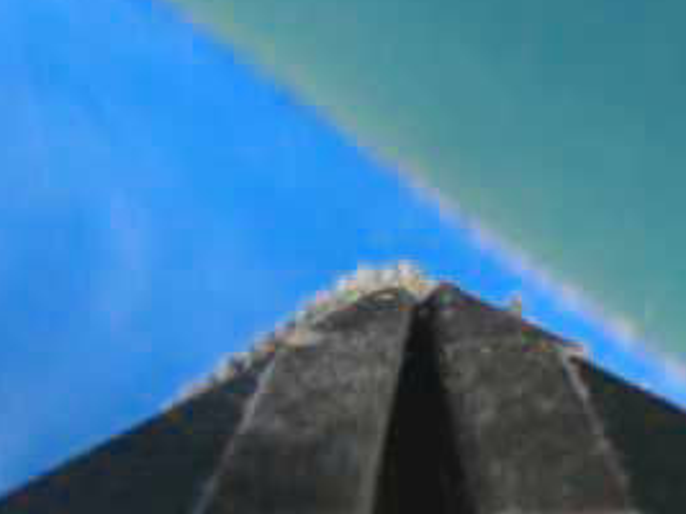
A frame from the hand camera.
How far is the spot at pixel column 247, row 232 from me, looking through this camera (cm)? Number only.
41.3

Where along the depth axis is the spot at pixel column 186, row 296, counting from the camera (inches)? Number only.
16.0

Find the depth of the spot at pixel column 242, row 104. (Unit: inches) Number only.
16.9

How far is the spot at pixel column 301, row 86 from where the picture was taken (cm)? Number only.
42.9

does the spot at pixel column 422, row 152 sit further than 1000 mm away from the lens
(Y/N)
N

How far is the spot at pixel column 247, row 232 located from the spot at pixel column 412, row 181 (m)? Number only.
0.043

